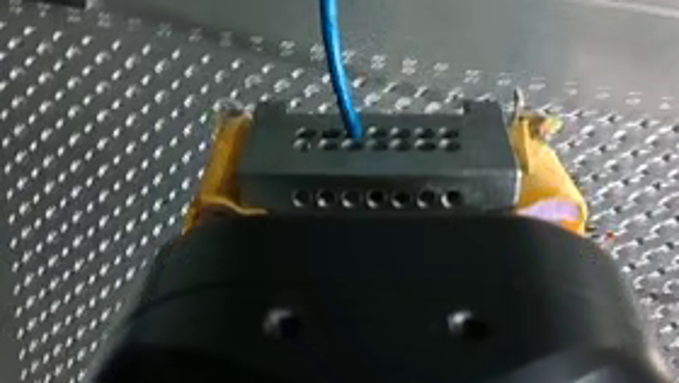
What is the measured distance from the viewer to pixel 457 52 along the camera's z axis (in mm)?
450

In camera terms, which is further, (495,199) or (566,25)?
(566,25)

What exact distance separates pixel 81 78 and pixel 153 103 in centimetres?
5.1

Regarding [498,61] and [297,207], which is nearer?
[297,207]

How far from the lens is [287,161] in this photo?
0.113 meters

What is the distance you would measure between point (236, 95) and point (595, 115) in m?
0.232

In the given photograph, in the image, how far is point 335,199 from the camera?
0.368ft

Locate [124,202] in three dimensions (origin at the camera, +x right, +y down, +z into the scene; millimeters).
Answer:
(-154, 8, 527)

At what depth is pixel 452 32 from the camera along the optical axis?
446 mm

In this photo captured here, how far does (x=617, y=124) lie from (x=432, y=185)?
0.383 meters

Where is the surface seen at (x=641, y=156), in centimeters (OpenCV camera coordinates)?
(19.3, -2.3, 46.2)

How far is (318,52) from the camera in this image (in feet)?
1.514

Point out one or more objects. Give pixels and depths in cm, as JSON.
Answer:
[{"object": "grey connector", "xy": [379, 168], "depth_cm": 11.1}]

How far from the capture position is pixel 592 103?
0.452m

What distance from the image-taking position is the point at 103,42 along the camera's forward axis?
1.572ft

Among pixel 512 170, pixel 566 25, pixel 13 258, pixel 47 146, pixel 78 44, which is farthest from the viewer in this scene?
pixel 13 258

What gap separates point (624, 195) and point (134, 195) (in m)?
0.337

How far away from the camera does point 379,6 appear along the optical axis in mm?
445
